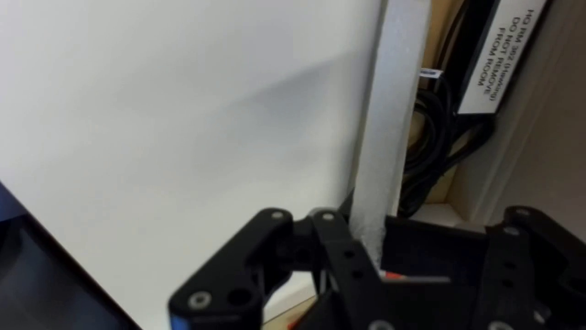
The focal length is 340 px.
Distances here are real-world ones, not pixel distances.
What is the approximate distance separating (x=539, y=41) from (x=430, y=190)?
16.0cm

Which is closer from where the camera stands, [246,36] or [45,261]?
[246,36]

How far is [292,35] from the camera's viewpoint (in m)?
0.255

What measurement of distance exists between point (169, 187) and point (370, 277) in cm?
25.8

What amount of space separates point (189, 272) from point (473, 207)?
30.8cm

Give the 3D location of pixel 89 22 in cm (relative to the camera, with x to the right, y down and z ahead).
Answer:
(-13.7, -9.6, 22.5)

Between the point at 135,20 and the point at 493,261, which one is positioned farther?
the point at 135,20

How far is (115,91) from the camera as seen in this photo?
252 millimetres

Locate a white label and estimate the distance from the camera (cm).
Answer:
(501,59), 26.7 cm

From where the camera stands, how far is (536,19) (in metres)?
0.254

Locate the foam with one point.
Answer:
(393,92)

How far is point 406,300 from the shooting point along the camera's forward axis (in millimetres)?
90

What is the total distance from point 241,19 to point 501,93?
0.730 feet

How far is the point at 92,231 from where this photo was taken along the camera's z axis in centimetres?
31.8

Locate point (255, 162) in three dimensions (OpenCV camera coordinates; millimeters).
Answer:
(-37, -4, 310)

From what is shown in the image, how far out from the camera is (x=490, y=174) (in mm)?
321

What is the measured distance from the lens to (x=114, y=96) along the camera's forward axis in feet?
0.830

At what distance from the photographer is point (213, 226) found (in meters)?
0.340

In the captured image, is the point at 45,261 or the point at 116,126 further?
the point at 45,261
